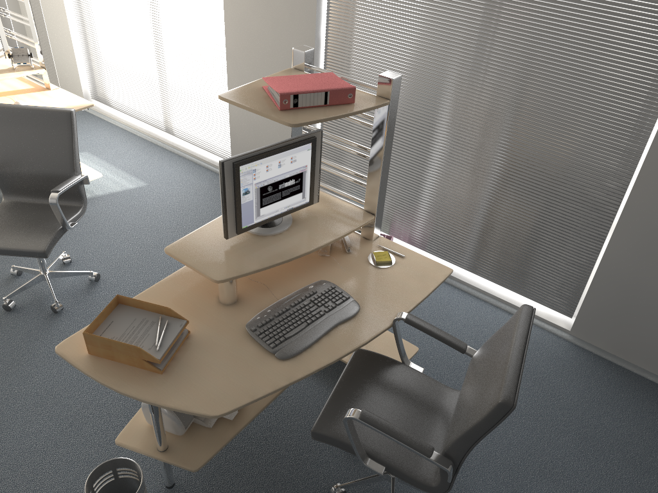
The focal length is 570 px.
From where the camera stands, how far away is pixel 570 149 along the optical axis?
297 cm

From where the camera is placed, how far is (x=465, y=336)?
3.38 metres

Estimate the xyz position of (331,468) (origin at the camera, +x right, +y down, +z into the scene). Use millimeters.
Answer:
(13, 1030, 2636)

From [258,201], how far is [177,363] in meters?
0.75

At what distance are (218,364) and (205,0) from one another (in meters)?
2.96

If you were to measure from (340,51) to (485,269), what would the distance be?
5.45ft

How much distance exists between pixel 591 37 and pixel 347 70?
1.46m

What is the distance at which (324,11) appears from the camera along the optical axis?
11.5 ft

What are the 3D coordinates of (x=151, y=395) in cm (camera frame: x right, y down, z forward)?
(-63, 53, 202)

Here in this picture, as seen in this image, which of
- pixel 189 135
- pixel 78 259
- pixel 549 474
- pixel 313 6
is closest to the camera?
pixel 549 474

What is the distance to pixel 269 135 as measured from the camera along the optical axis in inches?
165

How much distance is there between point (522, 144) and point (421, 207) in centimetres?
82

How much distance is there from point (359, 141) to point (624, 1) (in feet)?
5.69

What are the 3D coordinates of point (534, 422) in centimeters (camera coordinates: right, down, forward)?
(105, 90, 291)

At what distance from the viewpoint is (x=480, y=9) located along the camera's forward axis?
2926 millimetres

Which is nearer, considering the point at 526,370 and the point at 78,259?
the point at 526,370

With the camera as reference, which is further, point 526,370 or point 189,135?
point 189,135

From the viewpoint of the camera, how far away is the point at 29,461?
8.47 ft

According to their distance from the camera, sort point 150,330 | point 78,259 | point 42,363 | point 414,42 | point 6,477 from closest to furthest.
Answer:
point 150,330, point 6,477, point 42,363, point 414,42, point 78,259

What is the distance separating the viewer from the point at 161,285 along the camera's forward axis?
2494 mm

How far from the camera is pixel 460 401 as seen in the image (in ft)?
6.78

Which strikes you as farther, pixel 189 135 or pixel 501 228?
pixel 189 135

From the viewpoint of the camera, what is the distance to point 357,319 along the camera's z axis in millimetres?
2392
